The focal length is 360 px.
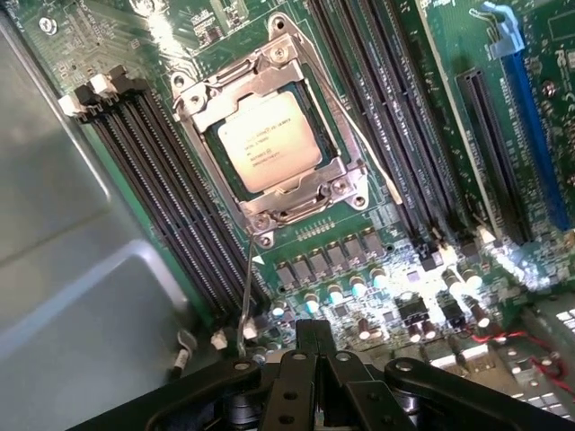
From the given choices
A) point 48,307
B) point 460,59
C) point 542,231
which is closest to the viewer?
point 48,307

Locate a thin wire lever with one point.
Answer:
(247, 293)

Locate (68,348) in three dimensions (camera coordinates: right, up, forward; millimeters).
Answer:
(-87, -52, 139)

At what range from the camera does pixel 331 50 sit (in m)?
0.163

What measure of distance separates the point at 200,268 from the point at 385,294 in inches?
4.32

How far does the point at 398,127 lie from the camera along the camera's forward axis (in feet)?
0.554

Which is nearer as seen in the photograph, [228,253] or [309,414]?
[309,414]

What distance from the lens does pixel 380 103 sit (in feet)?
0.543

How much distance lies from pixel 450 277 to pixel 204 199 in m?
0.142

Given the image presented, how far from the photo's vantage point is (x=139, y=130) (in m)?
0.184

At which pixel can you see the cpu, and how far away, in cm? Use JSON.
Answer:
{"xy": [270, 144], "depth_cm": 17.5}

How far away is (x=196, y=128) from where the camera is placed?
184 mm

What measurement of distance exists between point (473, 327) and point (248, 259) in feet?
0.442

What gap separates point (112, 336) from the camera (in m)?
0.163

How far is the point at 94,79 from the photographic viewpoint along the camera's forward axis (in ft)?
0.536

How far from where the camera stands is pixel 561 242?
18.5cm

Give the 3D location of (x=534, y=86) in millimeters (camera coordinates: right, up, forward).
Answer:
(106, 57, 149)

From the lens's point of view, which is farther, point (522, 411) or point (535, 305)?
point (535, 305)

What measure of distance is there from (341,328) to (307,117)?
4.99 inches
